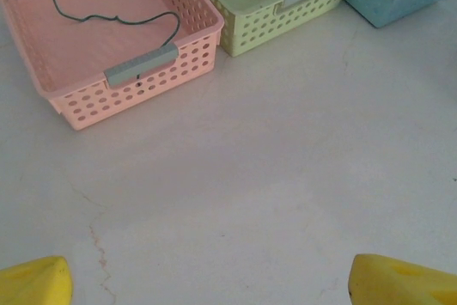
Seen from the wrist camera, the grey handle at pixel column 117, row 74 is offset from the fingertips by 0.090 m left.
From the viewpoint of this photo, the grey handle at pixel column 117, row 74 is 0.334 m away.
